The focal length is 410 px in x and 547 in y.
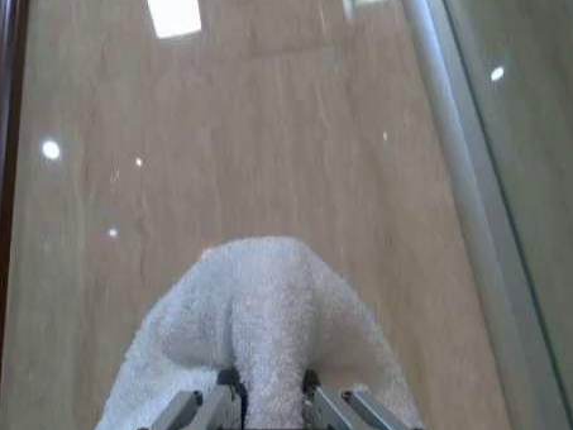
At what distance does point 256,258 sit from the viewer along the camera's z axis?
21.8 centimetres

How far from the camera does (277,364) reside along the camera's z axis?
18.1cm

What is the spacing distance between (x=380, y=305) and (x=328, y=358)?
0.252 meters

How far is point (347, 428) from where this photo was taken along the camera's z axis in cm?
13.8

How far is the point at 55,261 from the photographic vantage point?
45.3 centimetres

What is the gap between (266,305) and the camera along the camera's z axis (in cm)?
19.9

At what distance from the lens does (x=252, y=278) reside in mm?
211

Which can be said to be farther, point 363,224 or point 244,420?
point 363,224

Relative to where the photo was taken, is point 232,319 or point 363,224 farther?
point 363,224

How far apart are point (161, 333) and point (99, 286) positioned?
27.0 cm

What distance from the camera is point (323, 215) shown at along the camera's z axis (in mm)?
482

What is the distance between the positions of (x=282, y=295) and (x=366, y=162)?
32.9 cm

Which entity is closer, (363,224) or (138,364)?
(138,364)

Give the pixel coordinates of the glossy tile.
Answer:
[216,128]

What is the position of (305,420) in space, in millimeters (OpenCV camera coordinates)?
(8, 67, 175)

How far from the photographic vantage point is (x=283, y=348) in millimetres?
187

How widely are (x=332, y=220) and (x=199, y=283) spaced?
277 millimetres

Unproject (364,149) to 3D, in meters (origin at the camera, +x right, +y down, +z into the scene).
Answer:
(0.093, -0.058, 0.514)
